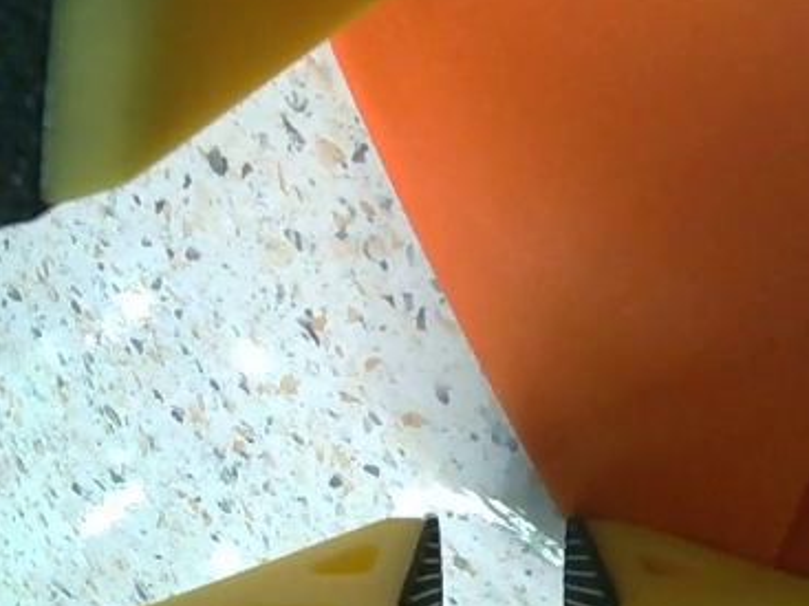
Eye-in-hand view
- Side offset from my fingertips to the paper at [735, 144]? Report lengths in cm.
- It comes to 1.8 cm right.
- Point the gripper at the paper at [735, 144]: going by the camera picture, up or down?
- Shift up, then it points at the paper at [735, 144].
